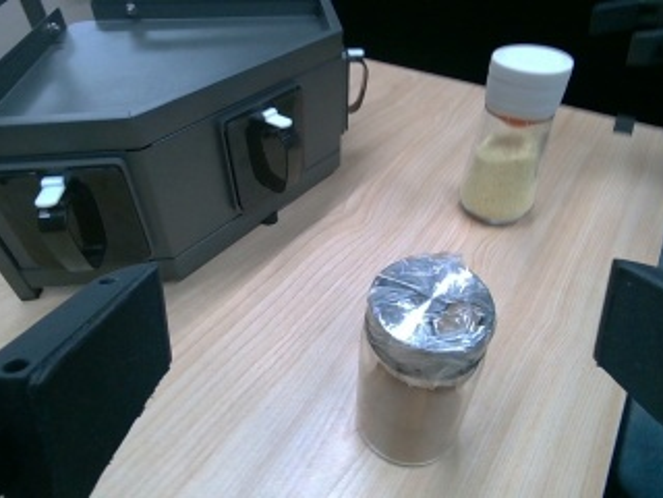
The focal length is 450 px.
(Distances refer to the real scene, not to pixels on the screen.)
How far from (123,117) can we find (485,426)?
29.5cm

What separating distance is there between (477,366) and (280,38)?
346 mm

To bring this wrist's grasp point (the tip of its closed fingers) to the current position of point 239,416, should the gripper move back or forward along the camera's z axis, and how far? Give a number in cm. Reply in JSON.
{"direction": "forward", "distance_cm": 17.3}

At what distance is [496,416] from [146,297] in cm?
26.5

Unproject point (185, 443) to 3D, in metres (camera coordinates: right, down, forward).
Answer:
(-0.089, 0.118, 0.274)

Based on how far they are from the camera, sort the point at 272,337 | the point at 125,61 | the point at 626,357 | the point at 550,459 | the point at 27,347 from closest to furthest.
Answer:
the point at 27,347 < the point at 626,357 < the point at 550,459 < the point at 272,337 < the point at 125,61

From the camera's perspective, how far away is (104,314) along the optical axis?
7.2 centimetres

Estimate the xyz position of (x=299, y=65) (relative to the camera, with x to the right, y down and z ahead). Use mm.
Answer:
(-26, -150, 367)

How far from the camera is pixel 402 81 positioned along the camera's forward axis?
27.49 inches

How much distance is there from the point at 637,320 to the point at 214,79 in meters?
0.299

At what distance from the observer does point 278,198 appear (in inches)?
16.80

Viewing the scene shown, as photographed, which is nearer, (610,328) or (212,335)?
(610,328)

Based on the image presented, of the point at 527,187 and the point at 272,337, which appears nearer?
the point at 272,337

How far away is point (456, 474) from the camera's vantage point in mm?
259

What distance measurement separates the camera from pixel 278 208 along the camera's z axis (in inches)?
17.17

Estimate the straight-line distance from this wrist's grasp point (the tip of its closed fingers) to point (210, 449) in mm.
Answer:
211

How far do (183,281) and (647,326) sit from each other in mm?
345

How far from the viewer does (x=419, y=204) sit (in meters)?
0.452

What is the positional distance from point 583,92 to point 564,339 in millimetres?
625

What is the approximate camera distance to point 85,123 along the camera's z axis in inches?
10.71

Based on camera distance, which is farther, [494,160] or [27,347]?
[494,160]

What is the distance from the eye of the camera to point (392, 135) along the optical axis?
0.561 meters

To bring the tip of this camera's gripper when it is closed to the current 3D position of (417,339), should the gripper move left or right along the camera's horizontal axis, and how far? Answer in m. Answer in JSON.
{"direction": "right", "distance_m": 0.029}

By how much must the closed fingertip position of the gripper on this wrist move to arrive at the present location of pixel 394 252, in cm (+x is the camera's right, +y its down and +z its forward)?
(4.6, -0.5, 28.7)

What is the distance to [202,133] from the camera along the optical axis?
320 mm

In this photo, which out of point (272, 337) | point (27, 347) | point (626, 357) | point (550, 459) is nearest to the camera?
point (27, 347)

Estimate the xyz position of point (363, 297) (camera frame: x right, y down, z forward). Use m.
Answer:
(0.026, 0.039, 0.361)
